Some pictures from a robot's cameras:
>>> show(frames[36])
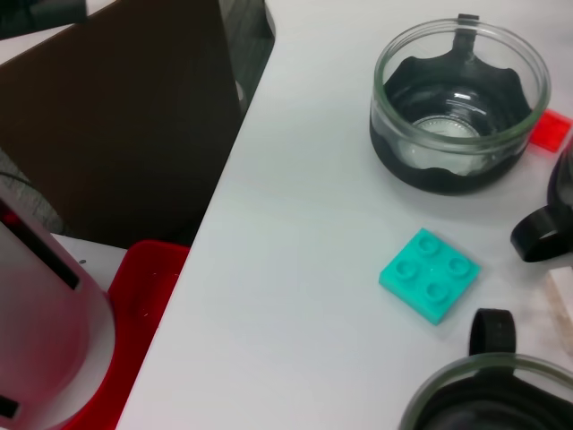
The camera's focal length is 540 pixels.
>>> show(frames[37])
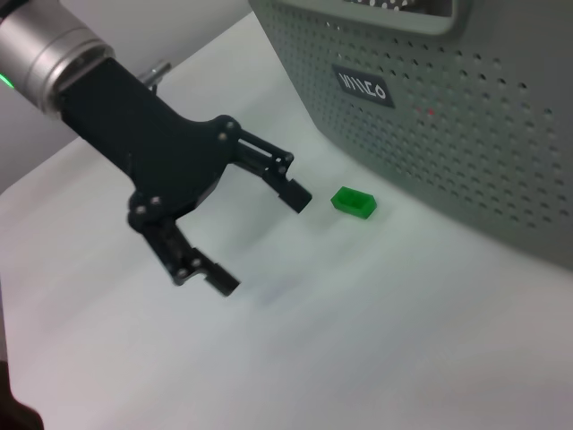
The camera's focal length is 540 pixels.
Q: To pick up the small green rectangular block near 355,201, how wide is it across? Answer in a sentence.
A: It's about 1.8 cm across.
